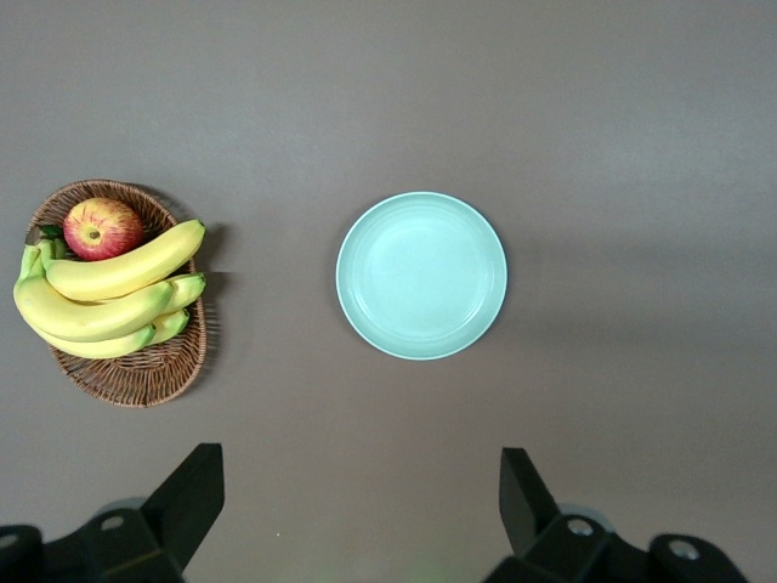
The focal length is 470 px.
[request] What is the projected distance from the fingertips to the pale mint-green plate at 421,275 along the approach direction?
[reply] About 16.2 in
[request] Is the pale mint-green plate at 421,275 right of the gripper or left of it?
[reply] Right
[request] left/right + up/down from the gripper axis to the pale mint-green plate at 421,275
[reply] 1.8 in right / 2.1 in up
